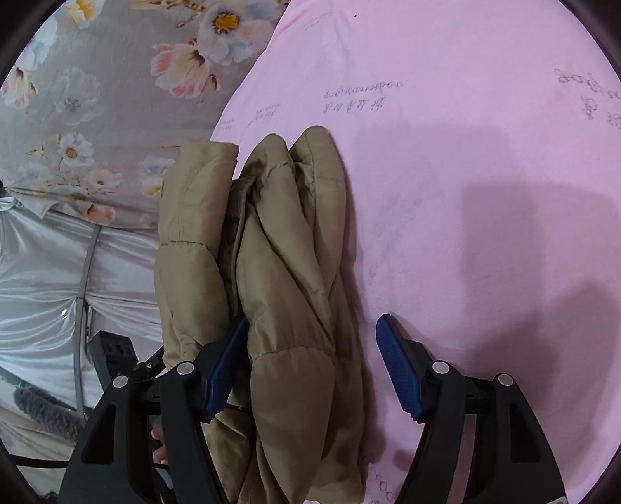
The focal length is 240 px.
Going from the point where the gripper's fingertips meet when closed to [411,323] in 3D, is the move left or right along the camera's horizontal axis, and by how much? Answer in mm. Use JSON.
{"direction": "right", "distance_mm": 48}

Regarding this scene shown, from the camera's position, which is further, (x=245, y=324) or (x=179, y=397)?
(x=245, y=324)

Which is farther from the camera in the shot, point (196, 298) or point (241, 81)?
point (241, 81)

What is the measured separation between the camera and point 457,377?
0.220ft

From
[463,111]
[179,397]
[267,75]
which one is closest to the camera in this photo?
[179,397]

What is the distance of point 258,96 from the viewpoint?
383mm

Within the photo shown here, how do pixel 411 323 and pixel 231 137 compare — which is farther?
pixel 231 137

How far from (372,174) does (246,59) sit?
0.597 meters

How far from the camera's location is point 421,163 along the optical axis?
0.117m

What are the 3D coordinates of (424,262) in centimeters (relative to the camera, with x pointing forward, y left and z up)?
(11.0, -5.6, -0.1)

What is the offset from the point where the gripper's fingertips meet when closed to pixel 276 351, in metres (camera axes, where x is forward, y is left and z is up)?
(-0.031, 0.016, -0.003)

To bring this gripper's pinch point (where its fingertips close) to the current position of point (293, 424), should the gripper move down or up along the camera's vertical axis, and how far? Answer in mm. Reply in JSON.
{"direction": "down", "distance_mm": 37}

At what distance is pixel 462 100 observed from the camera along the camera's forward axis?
94 mm

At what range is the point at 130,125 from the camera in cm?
48.5

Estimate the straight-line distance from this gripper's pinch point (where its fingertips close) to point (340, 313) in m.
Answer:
0.017

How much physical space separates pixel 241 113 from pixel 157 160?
1.538 ft

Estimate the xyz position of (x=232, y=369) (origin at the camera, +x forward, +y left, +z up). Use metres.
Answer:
(0.094, 0.035, -0.048)

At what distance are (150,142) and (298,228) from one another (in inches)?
31.22

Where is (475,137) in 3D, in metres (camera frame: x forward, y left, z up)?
(0.090, -0.084, 0.064)

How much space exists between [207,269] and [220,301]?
1.7cm

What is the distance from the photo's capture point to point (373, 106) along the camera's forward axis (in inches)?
5.99

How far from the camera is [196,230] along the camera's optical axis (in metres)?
0.114

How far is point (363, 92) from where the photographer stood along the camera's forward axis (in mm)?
164

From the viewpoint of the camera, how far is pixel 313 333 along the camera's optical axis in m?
0.110

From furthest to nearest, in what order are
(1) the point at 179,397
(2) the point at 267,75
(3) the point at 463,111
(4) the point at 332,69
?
(2) the point at 267,75 > (4) the point at 332,69 > (3) the point at 463,111 > (1) the point at 179,397

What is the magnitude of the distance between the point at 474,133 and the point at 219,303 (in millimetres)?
157

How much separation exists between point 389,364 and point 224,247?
0.345 feet
